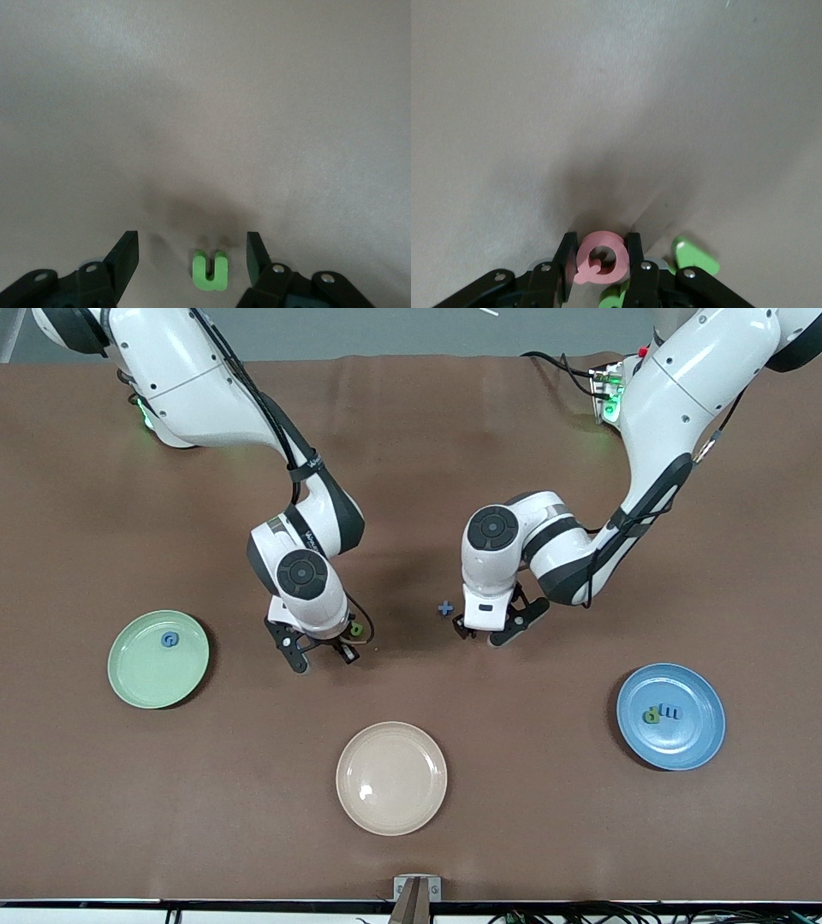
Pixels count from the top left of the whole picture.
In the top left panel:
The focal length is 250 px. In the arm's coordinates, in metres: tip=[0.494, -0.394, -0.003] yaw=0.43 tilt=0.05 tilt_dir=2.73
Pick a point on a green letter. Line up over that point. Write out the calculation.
Green letter: at (221, 272)
Going straight down, the gripper lands at: (191, 250)
Error right in the image ≈ 0.020 m
Error up in the image ≈ -0.010 m
Image right, in the arm's axes = (cos(yaw), sin(yaw)) = (cos(0.43), sin(0.43)) = (0.909, 0.417)
Image up, in the arm's axes = (-sin(yaw), cos(yaw)) = (-0.417, 0.909)
Move = error right × image right + error up × image up = 0.020 × (0.909, 0.417) + (-0.010) × (-0.417, 0.909) = (0.022, -0.001) m
New position = tip + move = (0.494, -0.394) + (0.022, -0.001) = (0.516, -0.395) m
Length of the move = √(0.022² + (-0.001)²) = 0.022 m
Lined up to begin with (within 0.02 m)? 0.022 ≥ 0.02, so no
